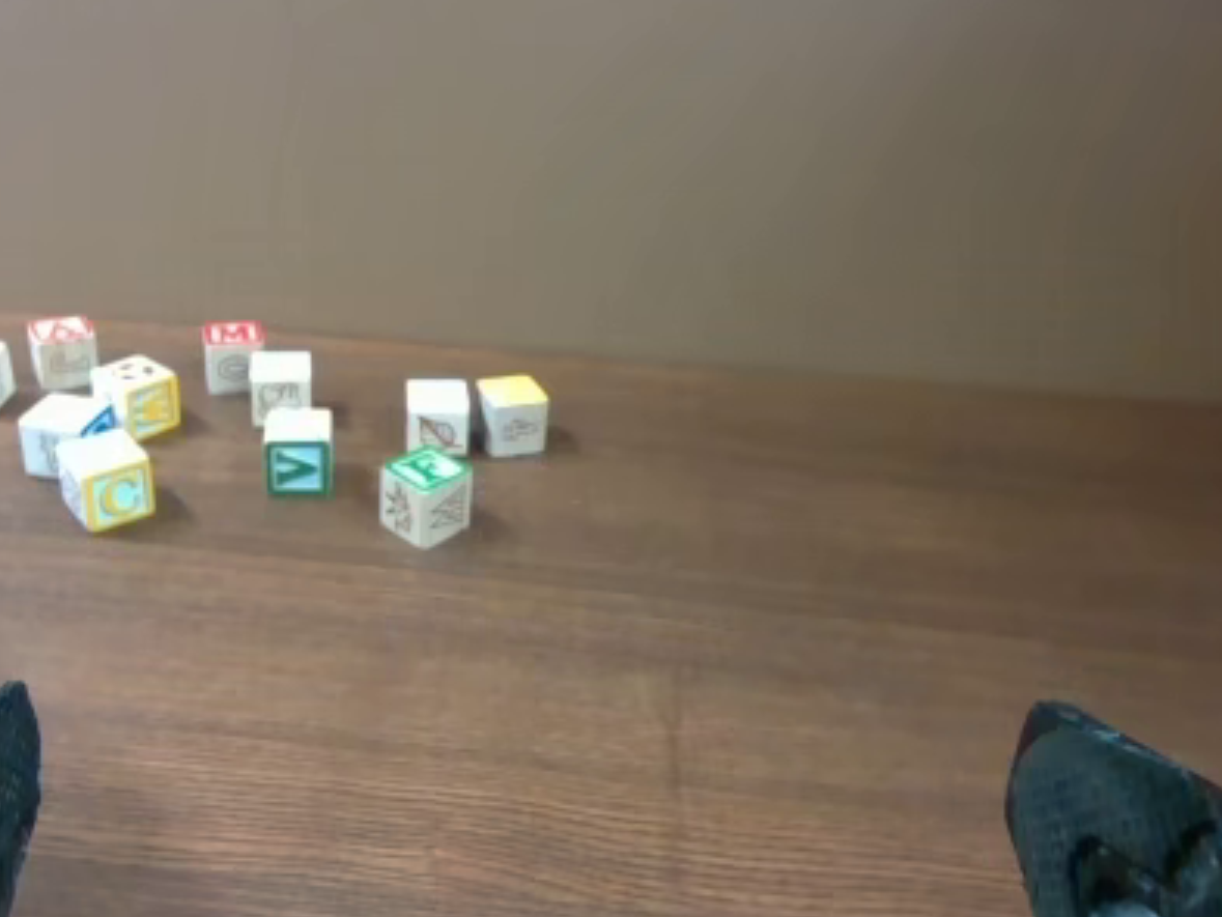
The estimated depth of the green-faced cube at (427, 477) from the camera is 436 millimetres.
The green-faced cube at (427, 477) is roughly 40 millimetres across.
